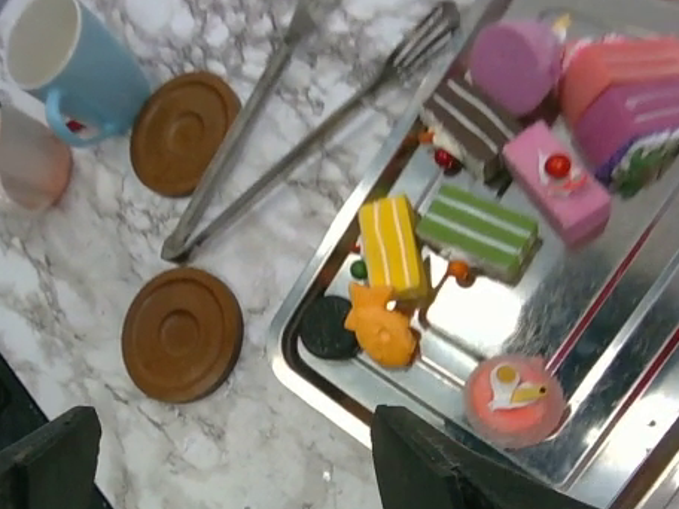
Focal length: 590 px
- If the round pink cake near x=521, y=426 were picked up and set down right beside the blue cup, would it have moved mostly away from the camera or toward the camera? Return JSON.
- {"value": "away from the camera"}
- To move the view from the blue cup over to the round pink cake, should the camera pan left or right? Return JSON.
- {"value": "right"}
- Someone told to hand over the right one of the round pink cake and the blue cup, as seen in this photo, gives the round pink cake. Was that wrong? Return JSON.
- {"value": "no"}
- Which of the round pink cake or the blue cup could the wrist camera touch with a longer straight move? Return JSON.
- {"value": "the blue cup"}
